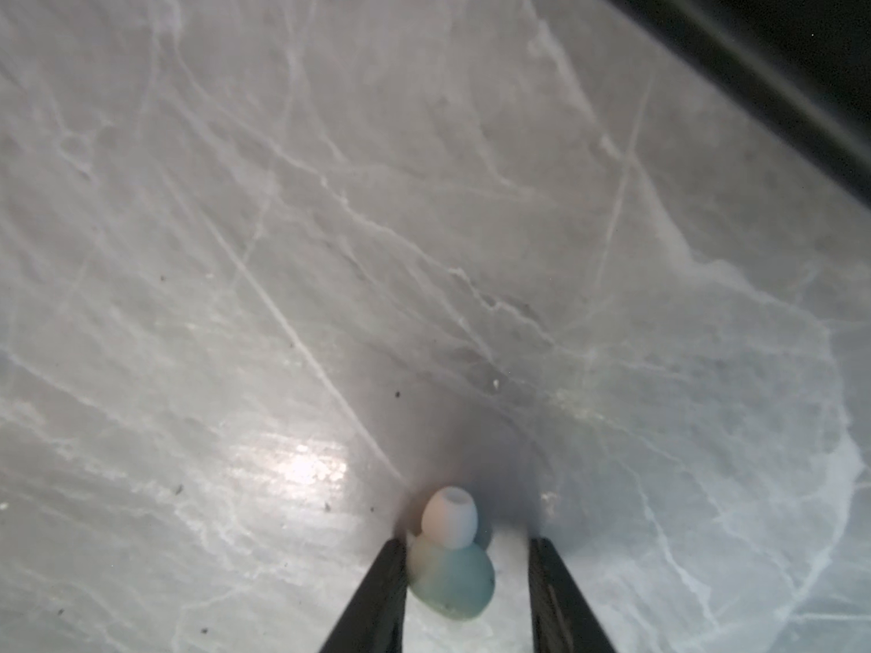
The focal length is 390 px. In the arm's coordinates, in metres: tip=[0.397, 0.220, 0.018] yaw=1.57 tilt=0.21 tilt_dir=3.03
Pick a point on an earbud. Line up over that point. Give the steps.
Earbud: at (454, 572)
Going straight down, the gripper lands at: (463, 558)
Gap right in the picture ≈ -0.003 m
Gap up in the picture ≈ 0.003 m
Picture right, in the arm's axes = (cos(yaw), sin(yaw)) = (cos(1.57), sin(1.57)) = (0.001, 1.000)
Picture up, in the arm's axes = (-sin(yaw), cos(yaw)) = (-1.000, 0.001)
Move = gap right × picture right + gap up × picture up = -0.003 × (0.001, 1.000) + 0.003 × (-1.000, 0.001) = (-0.003, -0.003) m
Goal = tip + move = (0.397, 0.220) + (-0.003, -0.003) = (0.394, 0.217) m
Distance to move = √((-0.003)² + (-0.003)²) = 0.004 m
Lined up before moving (within 0.02 m)? 0.004 < 0.02, so yes
